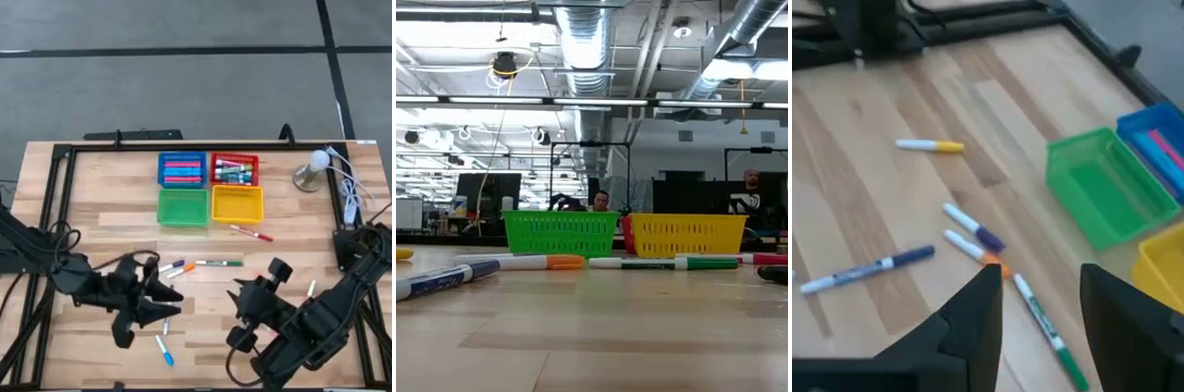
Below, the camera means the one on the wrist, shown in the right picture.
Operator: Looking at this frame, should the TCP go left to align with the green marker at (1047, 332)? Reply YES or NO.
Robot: NO
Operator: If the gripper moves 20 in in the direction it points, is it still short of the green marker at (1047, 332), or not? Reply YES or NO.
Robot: NO
